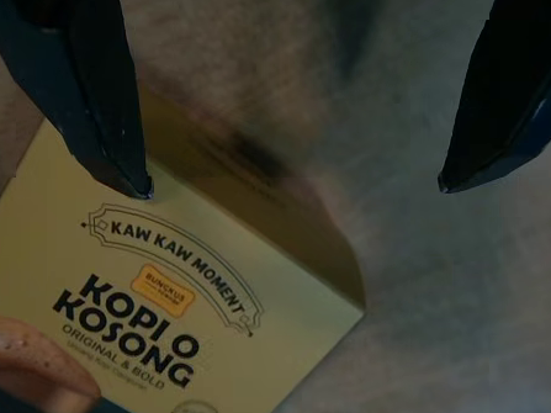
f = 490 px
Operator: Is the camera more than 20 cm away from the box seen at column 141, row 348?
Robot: No.
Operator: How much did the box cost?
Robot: The photo doesn't show what the box cost, so I can't tell.
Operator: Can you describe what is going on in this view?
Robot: Two dark, pointed gripper jaws reach in from the top of a dim view, above a pale yellow box labelled "Kaw Kaw Moment" and "Kopi O Kosong". The box sits at an angle on the left side, with what looks like a fingertip at the lower left. The background is a blurry greyish-brown surface.
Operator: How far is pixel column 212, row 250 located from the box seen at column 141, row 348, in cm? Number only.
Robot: 3.7
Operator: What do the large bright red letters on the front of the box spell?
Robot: The large letters are dark rather than bright red, and they spell "KOPI O KOSONG".
